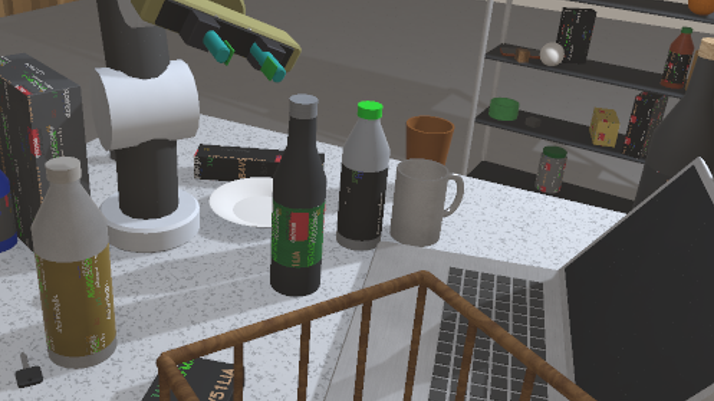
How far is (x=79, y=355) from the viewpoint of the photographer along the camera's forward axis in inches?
28.66

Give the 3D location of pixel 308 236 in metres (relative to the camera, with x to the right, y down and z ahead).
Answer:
(-0.055, 0.040, 0.840)

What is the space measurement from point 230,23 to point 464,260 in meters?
0.453

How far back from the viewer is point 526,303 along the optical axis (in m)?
0.878

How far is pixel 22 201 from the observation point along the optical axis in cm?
88.8

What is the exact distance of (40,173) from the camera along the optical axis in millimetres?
827

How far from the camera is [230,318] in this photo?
0.828 m

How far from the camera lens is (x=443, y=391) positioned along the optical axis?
73.4cm

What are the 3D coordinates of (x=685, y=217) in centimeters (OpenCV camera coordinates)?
(33.5, 1.7, 79.1)

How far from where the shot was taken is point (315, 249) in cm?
85.6

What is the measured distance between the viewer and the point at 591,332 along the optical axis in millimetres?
789

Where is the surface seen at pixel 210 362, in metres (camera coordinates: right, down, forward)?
(-0.140, 0.155, 0.718)

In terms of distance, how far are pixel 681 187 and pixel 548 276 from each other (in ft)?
0.612

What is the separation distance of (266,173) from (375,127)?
258 mm

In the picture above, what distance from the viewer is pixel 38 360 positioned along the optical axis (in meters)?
0.741
